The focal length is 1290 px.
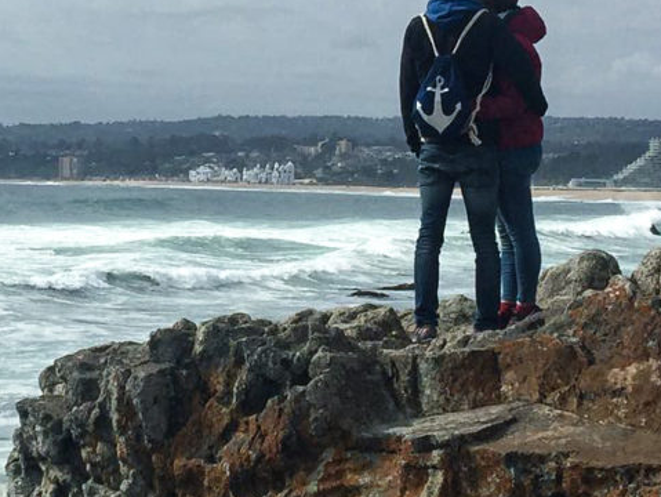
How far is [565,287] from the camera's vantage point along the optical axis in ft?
37.2

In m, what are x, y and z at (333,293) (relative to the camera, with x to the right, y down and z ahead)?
(0.05, 0.96, 28.00)

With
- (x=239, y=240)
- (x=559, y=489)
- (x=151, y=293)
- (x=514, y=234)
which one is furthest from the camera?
(x=239, y=240)

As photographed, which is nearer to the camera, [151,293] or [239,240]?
[151,293]

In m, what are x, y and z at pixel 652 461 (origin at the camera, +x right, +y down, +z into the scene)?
(1.17, 0.78, 4.91)

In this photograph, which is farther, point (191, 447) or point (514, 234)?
point (514, 234)

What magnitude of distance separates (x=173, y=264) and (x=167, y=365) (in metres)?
28.4

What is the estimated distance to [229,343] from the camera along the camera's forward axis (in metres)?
6.23

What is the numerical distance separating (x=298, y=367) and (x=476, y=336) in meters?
0.91

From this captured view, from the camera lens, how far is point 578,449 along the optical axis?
510 cm

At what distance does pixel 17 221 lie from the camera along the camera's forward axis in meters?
60.7

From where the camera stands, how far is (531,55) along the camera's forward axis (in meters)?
6.87

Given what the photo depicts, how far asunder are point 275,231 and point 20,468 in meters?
46.3

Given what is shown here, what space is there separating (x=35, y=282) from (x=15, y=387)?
13.2 metres

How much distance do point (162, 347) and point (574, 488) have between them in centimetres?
230

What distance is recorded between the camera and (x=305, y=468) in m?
5.71

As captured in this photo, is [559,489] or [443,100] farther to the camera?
[443,100]

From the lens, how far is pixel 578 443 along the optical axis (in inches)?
203

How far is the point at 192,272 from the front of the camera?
32.1 meters

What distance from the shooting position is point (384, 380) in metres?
5.98

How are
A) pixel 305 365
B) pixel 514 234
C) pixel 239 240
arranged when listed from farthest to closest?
1. pixel 239 240
2. pixel 514 234
3. pixel 305 365

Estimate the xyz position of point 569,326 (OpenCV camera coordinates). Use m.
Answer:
(1.03, 0.33, 5.73)

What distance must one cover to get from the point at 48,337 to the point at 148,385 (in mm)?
13950
